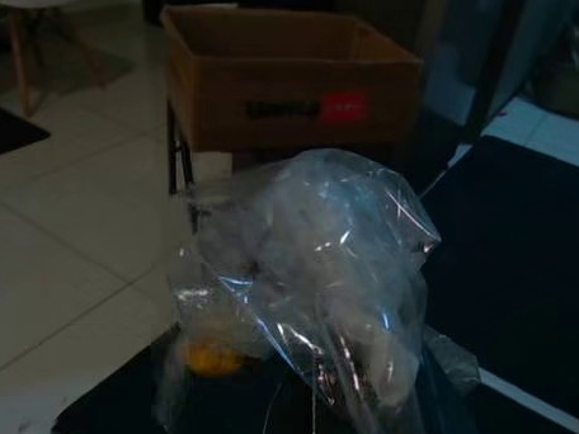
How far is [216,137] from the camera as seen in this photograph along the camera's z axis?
948mm

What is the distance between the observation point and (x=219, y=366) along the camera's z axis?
0.092 m

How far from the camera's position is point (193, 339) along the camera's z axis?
0.300ft

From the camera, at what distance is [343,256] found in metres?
0.080

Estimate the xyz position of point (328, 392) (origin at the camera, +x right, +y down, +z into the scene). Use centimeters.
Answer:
(0.6, 2.5, 7.1)

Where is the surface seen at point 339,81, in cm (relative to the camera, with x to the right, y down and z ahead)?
(9.4, -24.8, 95.4)

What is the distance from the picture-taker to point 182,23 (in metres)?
1.107

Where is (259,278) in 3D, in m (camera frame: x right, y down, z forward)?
(-0.005, 0.010, 0.087)

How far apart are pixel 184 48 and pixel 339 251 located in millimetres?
883

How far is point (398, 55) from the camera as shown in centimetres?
107.9

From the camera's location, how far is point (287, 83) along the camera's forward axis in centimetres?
92.5

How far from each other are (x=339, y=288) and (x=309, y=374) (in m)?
0.013

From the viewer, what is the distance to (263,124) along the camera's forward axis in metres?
0.961

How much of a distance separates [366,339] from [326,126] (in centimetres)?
95.6

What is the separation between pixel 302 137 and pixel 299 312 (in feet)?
3.083

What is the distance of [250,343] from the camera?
0.083 meters
